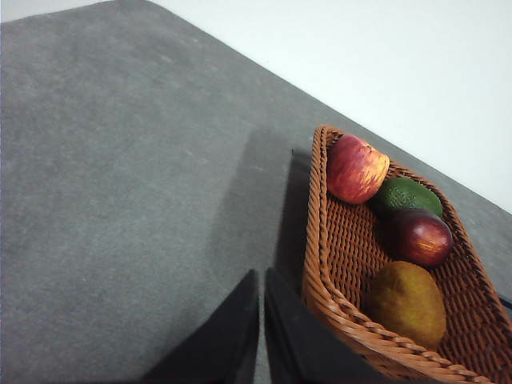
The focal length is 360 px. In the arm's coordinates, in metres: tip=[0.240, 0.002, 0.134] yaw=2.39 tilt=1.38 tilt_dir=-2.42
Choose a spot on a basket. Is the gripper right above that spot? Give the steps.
Basket: pixel (335, 264)
Going straight down, the gripper lands: below the picture
Offset right in the picture ≈ 0.123 m
Offset up in the picture ≈ 0.155 m
Picture right, in the arm's axes = (cos(yaw), sin(yaw)) = (cos(2.39), sin(2.39)) = (-0.731, 0.683)
Picture up, in the arm's axes = (-sin(yaw), cos(yaw)) = (-0.683, -0.731)
Move = offset right · picture right + offset up · picture up = 0.123 · (-0.731, 0.683) + 0.155 · (-0.683, -0.731) = (-0.196, -0.029) m
Goal = tip + move = (0.240, 0.002) + (-0.196, -0.029) = (0.044, -0.027) m
Distance to move = √((-0.196)² + (-0.029)²) = 0.198 m
Lined up (within 0.02 m)? 0.198 ≥ 0.02, so no
